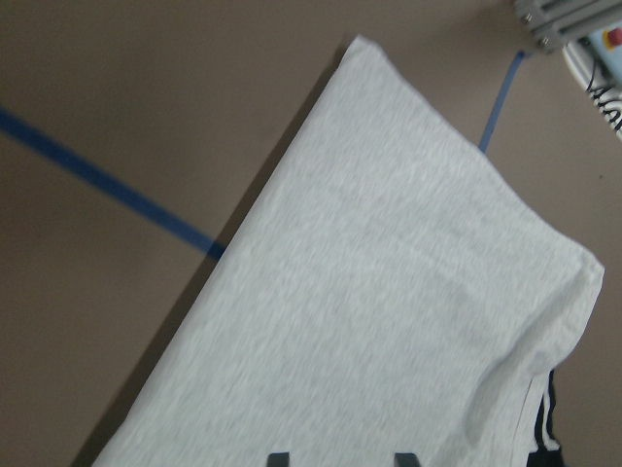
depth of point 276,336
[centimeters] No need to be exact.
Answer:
About 28 cm.
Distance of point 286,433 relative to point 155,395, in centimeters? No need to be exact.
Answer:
About 9 cm.
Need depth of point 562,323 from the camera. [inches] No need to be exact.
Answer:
About 18 in.
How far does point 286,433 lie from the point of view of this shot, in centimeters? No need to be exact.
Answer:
About 28 cm.
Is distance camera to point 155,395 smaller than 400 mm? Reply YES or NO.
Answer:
YES.
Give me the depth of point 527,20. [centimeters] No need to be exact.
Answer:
About 45 cm.
